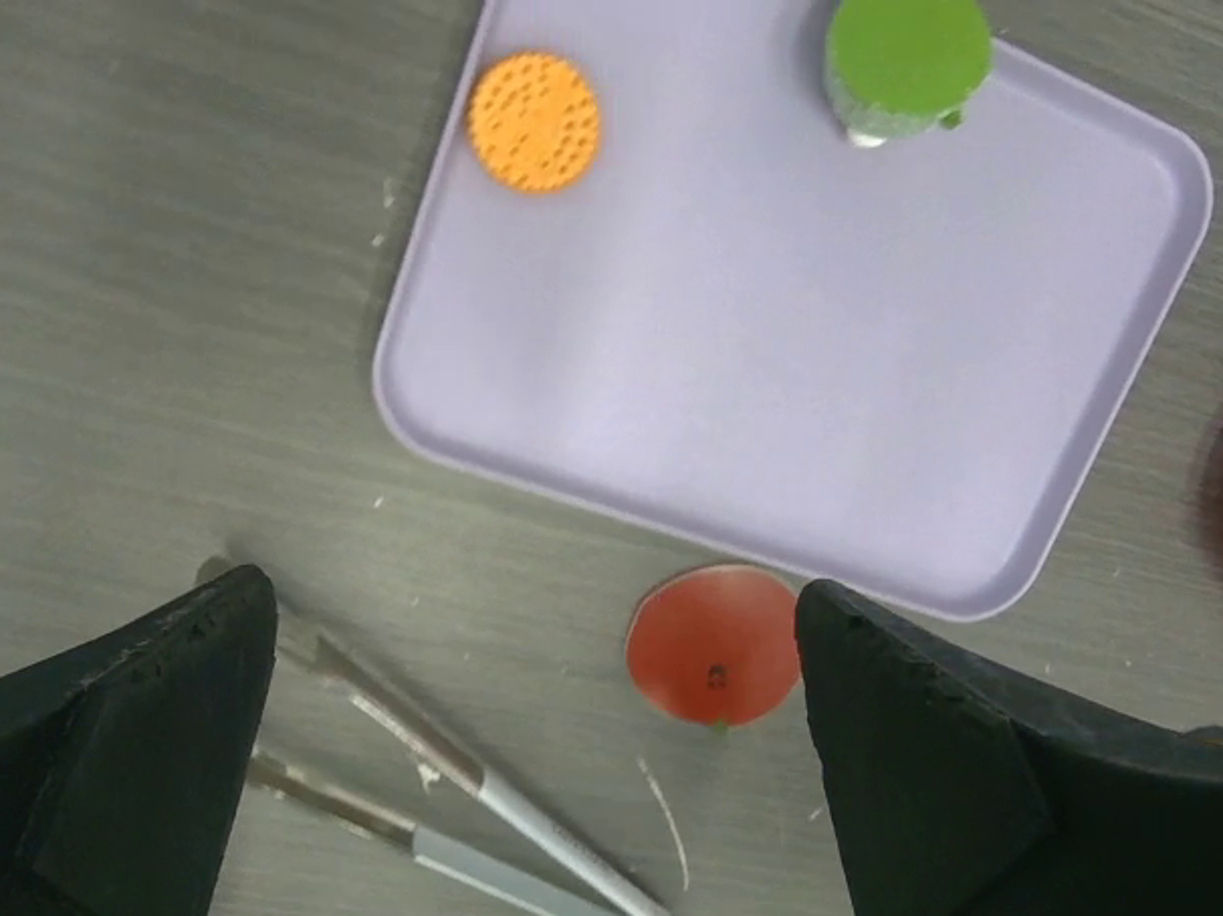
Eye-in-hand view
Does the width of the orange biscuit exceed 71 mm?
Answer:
No
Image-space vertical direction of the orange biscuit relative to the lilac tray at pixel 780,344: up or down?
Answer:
up
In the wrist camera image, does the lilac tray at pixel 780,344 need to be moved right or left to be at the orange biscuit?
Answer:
left
